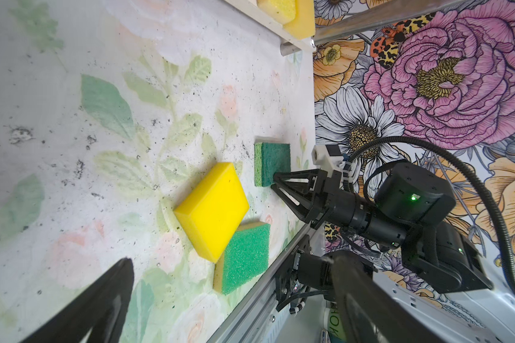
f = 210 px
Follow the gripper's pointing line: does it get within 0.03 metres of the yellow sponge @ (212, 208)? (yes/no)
No.
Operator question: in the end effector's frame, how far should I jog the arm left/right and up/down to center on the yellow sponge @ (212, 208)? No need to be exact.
Left by 0.03 metres, then down by 0.06 metres.
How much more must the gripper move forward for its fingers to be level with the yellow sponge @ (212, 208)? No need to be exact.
0.11 metres.
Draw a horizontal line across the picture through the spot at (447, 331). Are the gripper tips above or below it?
Above.
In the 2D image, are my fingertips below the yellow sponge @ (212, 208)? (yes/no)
Yes.
